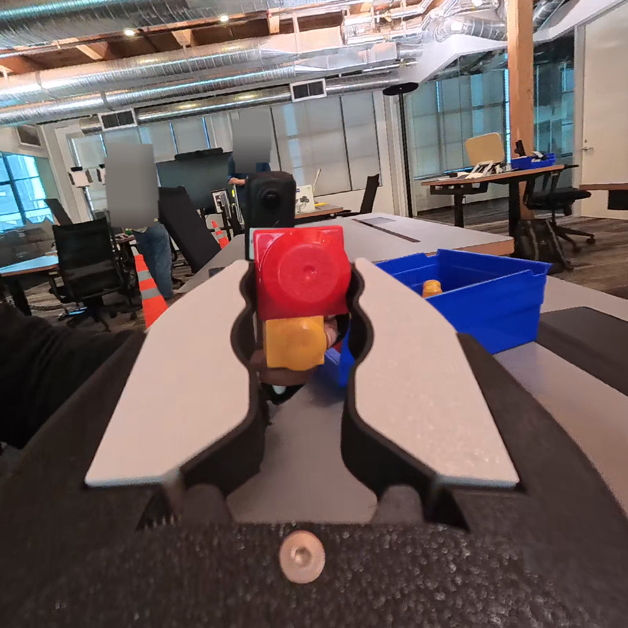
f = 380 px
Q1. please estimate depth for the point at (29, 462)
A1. Approximately 6.5cm.

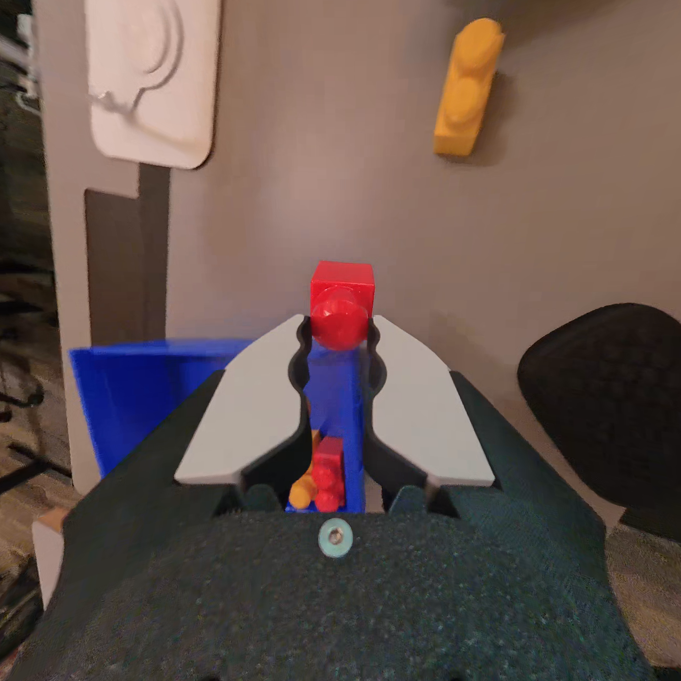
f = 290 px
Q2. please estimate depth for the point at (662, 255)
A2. Approximately 23.1cm.

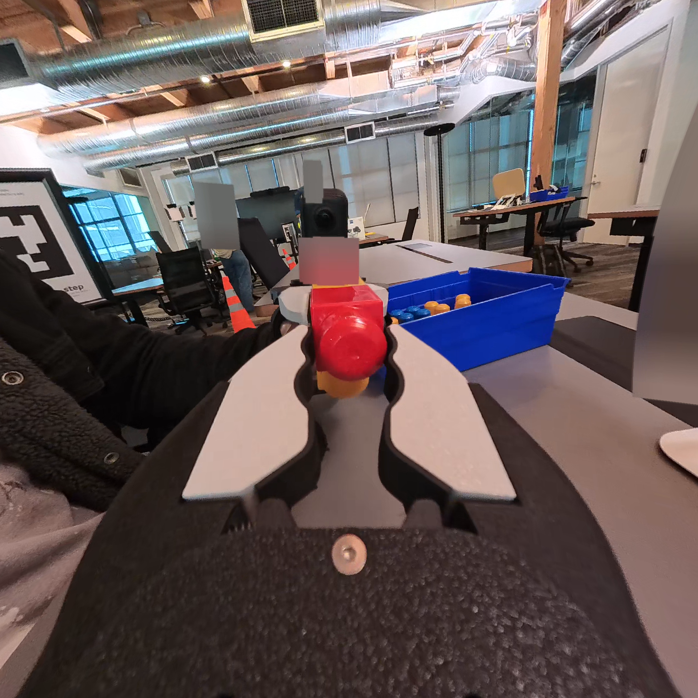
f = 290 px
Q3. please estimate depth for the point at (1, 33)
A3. Approximately 285.2cm.

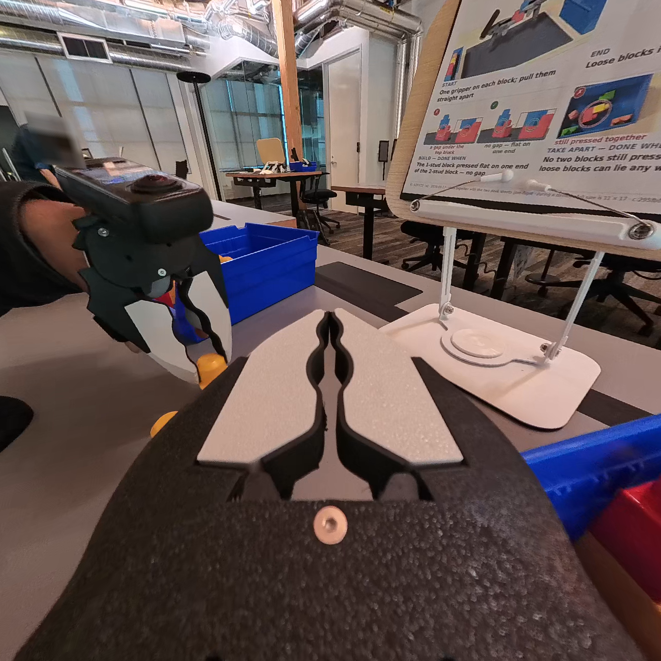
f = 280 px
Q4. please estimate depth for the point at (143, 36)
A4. Approximately 422.2cm.

